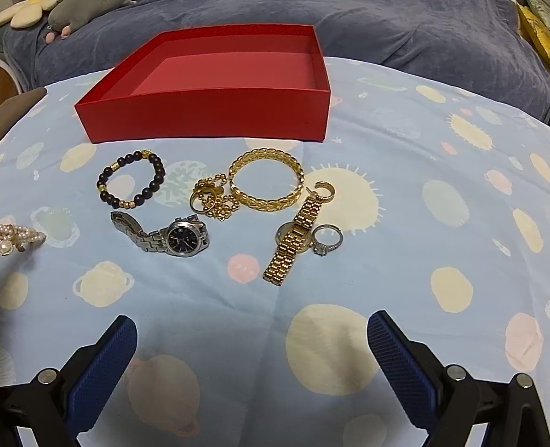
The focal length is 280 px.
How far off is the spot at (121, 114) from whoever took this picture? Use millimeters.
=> Around 219 millimeters.
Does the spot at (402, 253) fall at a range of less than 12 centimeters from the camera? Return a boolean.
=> False
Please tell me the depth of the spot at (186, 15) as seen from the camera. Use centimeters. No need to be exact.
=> Around 67 centimeters.
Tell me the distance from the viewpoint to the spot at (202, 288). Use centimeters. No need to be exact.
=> Around 16 centimeters.
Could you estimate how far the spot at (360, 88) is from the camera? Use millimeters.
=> Around 306 millimeters.
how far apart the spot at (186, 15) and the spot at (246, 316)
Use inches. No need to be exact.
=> Around 36 inches.
